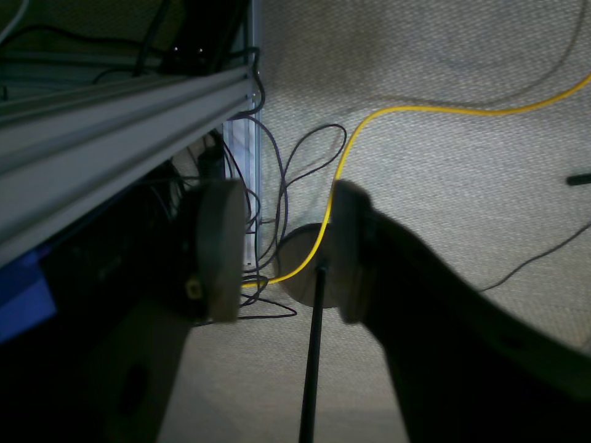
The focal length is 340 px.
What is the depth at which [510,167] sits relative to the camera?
0.610 meters

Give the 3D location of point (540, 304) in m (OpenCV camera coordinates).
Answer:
(0.524, 0.178, 0.731)

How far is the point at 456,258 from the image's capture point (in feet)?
2.312

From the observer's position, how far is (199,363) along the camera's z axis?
0.949 metres

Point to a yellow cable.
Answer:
(445, 109)

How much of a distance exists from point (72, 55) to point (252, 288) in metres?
0.596

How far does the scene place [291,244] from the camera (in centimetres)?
73.2

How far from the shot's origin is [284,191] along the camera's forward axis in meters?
0.680

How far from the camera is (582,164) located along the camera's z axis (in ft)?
1.950

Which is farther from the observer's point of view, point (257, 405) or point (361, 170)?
point (257, 405)

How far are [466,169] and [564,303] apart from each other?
1.265 ft

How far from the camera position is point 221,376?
0.966 metres

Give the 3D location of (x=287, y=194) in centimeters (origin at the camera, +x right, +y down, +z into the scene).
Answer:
(-1.6, -5.4, 68.2)

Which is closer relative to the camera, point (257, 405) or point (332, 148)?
point (332, 148)

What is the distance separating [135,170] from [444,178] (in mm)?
554

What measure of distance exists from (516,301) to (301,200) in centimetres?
51.2

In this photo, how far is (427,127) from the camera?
23.52 inches
